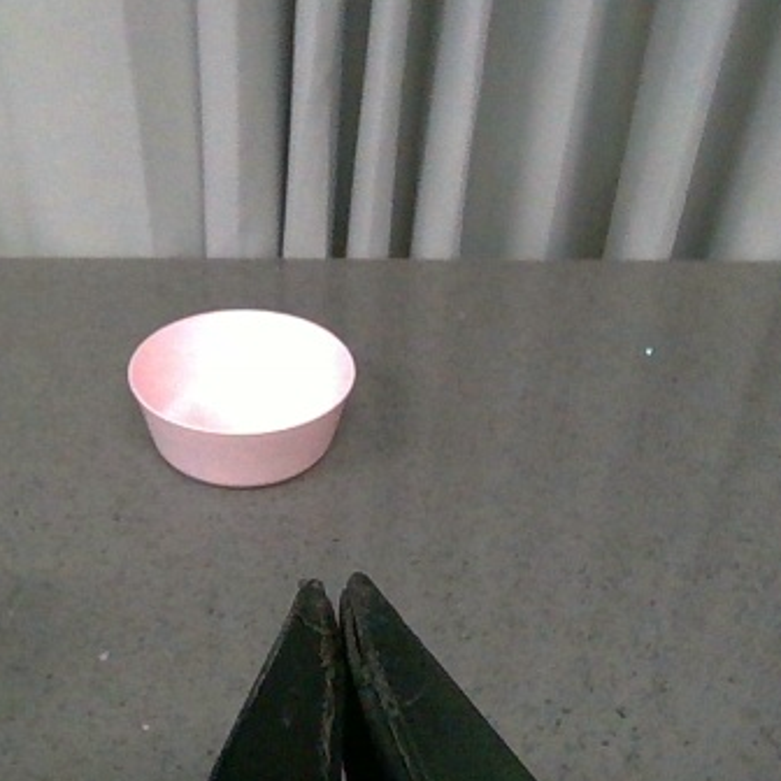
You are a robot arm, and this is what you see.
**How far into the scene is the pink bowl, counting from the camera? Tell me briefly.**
Its depth is about 54.6 cm.

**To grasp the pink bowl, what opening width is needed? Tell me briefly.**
11.2 cm wide.

